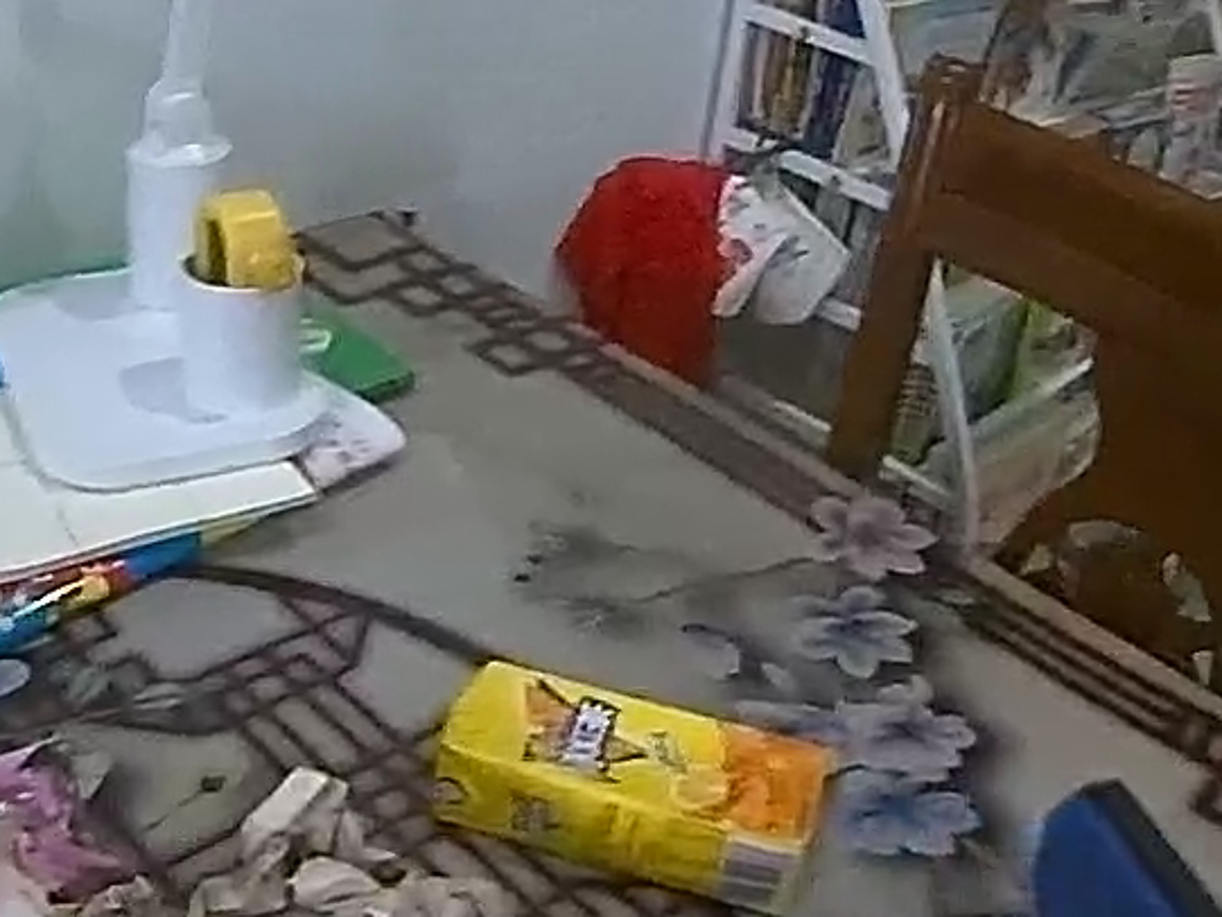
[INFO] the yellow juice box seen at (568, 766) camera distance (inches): 19
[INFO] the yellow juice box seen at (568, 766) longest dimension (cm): 13
